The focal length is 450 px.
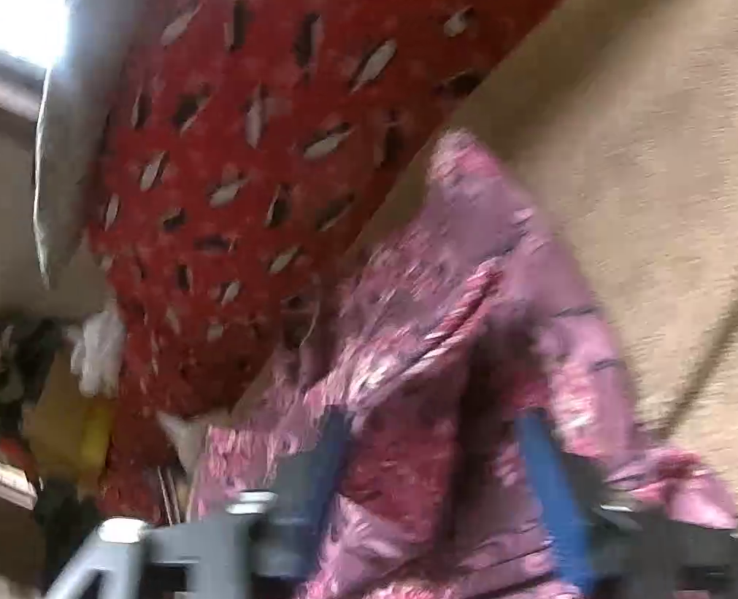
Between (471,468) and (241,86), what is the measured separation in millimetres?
312

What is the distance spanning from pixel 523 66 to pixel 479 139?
0.163 ft

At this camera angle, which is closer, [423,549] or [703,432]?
[703,432]

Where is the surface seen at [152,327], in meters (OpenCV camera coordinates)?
(-0.282, 0.036, 0.535)

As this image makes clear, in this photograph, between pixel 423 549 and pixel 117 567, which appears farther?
pixel 423 549

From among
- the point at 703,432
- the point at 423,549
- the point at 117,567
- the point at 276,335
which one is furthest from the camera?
the point at 276,335

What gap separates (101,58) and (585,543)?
419mm

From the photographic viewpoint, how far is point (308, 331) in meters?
0.33

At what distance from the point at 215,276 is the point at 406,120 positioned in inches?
10.25

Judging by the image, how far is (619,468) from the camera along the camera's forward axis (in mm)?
101

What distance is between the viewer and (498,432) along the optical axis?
0.496ft

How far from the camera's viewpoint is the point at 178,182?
1.248ft

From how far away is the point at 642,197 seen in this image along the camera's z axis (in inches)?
5.32

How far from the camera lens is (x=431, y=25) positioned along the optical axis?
27.8 cm

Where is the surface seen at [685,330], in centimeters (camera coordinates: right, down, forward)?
(9.2, 0.9, 10.8)

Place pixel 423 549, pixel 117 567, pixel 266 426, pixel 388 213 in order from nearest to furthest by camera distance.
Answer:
1. pixel 117 567
2. pixel 423 549
3. pixel 388 213
4. pixel 266 426

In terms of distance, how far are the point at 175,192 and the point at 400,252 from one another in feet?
0.83

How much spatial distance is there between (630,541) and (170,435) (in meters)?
0.80

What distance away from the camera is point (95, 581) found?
57mm

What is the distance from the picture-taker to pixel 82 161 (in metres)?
0.35

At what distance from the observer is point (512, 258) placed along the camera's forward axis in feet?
0.55

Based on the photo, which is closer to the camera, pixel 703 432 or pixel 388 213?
pixel 703 432

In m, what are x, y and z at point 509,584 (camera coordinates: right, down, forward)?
(0.044, 0.096, 0.123)
